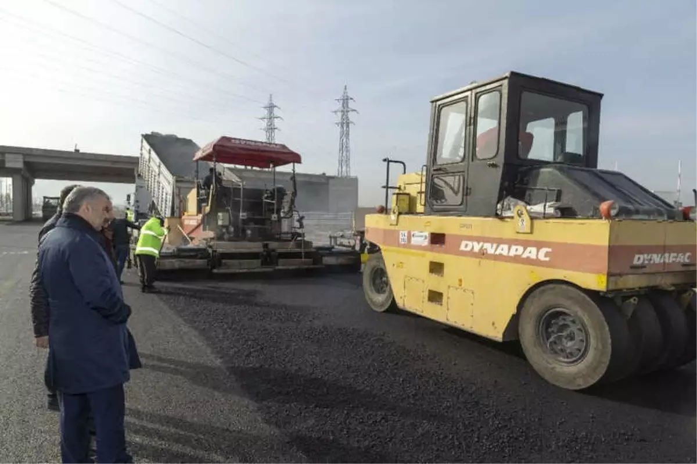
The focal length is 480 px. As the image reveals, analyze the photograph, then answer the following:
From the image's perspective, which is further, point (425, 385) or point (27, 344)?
point (27, 344)

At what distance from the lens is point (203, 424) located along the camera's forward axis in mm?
3271

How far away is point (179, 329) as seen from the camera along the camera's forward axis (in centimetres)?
574

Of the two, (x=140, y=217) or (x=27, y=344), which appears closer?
(x=27, y=344)

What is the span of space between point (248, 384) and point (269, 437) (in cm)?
99

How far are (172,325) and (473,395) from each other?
380 centimetres

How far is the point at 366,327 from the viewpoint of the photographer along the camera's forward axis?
5957 millimetres

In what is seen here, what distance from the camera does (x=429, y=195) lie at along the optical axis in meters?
5.83

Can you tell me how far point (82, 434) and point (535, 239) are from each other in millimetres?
3645

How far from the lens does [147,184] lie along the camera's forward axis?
720 inches

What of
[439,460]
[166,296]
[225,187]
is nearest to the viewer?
[439,460]

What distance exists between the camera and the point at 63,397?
2.49m

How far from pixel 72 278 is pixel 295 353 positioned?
2.80 metres

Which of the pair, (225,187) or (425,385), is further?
(225,187)

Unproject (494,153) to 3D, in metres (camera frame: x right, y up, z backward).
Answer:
(1.52, 0.82, -4.98)

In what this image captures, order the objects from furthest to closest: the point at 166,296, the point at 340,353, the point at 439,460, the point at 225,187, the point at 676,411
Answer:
1. the point at 225,187
2. the point at 166,296
3. the point at 340,353
4. the point at 676,411
5. the point at 439,460

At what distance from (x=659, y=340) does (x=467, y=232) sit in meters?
1.90

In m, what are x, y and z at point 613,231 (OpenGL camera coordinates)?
(2.05, 0.01, -3.70)

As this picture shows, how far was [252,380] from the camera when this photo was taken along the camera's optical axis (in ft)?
13.4

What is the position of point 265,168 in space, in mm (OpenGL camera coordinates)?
(-2032, 1536, -11680)

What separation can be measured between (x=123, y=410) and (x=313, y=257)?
8.23 meters

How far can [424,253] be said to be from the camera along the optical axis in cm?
553

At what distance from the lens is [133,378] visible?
4137 mm
